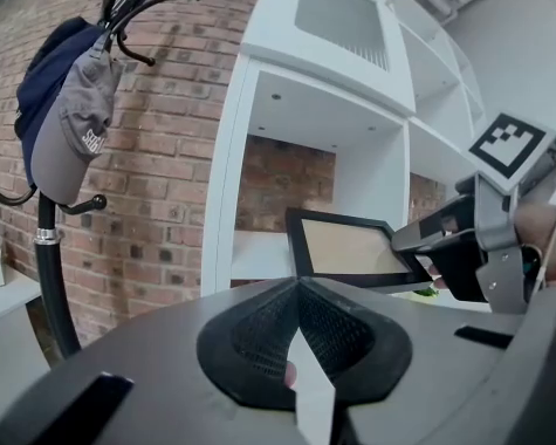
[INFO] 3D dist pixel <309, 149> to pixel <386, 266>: 43.5 cm
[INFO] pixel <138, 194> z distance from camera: 40.7 cm
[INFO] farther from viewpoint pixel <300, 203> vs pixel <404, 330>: pixel <300, 203>
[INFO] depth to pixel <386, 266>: 17.1 cm
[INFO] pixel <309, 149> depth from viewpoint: 50.7 cm
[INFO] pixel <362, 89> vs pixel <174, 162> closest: pixel <362, 89>
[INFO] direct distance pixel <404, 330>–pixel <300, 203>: 48.2 cm
